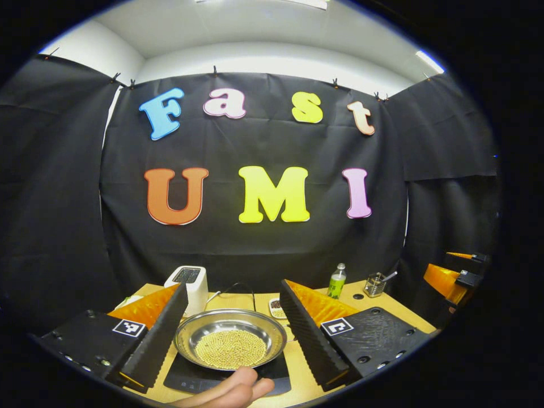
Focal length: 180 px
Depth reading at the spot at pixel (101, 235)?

22.6 inches.

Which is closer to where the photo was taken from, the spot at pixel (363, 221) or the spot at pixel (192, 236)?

The spot at pixel (192, 236).

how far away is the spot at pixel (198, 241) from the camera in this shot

29.8 inches.

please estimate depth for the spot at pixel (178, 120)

29.7 inches.

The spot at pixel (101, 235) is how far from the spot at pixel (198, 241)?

20.6 inches.

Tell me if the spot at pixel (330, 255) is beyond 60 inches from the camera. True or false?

False.

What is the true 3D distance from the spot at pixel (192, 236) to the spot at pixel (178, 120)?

26.7 inches.

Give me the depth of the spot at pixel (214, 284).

29.8 inches.

